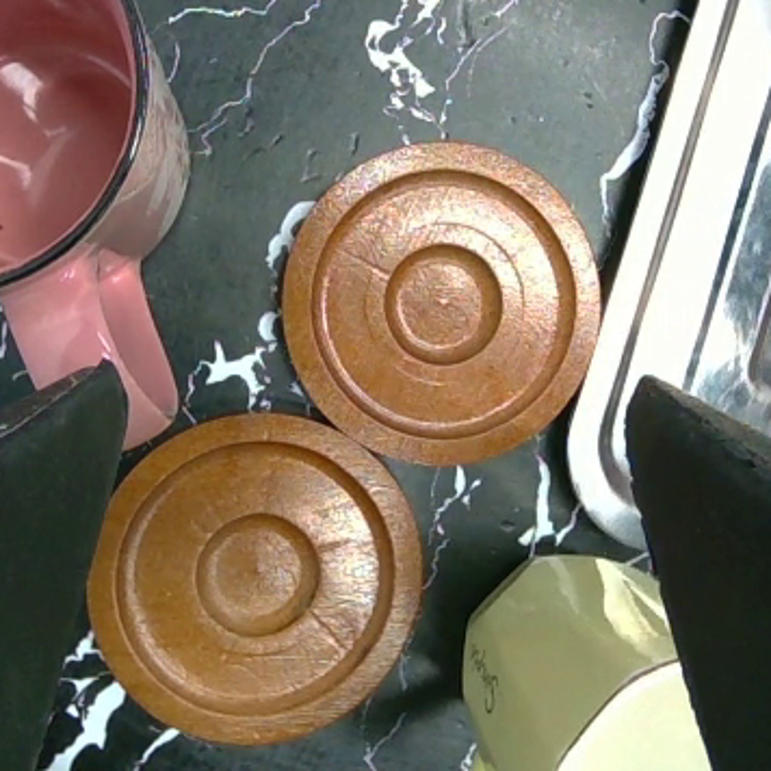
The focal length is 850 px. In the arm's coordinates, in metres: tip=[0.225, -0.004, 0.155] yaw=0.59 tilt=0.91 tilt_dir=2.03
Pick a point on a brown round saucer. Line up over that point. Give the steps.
Brown round saucer: at (254, 581)
Going straight down, the gripper lands at: (311, 350)
Error right in the image ≈ -0.018 m
Error up in the image ≈ -0.077 m
Image right, in the arm's axes = (cos(yaw), sin(yaw)) = (cos(0.59), sin(0.59)) = (0.831, 0.556)
Image up, in the arm's axes = (-sin(yaw), cos(yaw)) = (-0.556, 0.831)
Move = error right × image right + error up × image up = -0.018 × (0.831, 0.556) + (-0.077) × (-0.556, 0.831) = (0.028, -0.074) m
Goal = tip + move = (0.225, -0.004) + (0.028, -0.074) = (0.253, -0.078) m
Distance to move = √(0.028² + (-0.074)²) = 0.079 m
Lined up before the move (within 0.02 m)? 0.079 ≥ 0.02, so no
